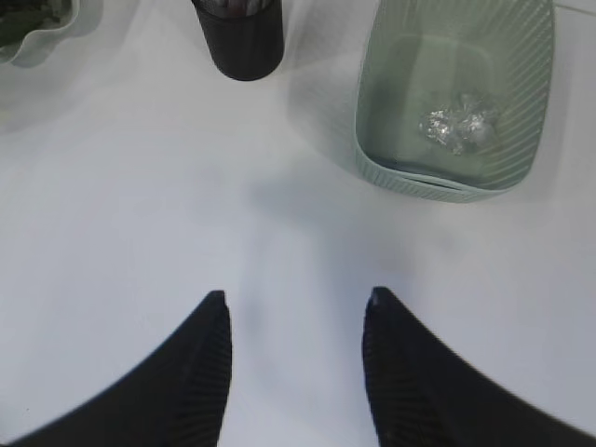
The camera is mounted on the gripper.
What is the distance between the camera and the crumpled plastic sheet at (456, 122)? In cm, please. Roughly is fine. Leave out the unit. 46
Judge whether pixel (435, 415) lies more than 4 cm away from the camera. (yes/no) yes
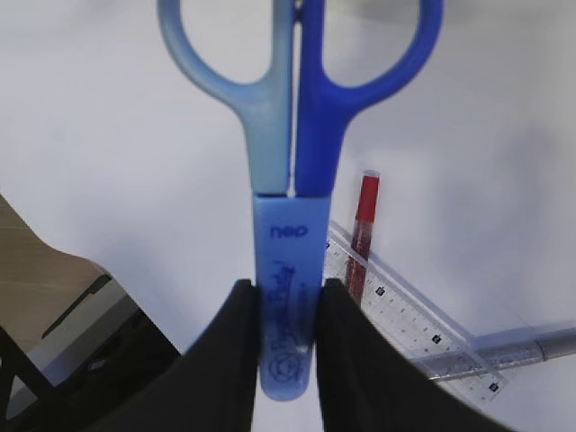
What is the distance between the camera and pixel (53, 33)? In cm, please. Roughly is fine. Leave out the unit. 35
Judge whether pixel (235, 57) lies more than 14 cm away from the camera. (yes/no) yes
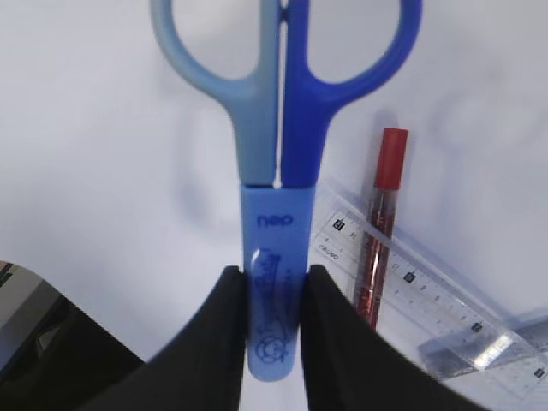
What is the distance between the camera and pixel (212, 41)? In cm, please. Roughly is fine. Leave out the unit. 22
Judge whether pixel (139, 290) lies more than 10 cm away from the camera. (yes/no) yes
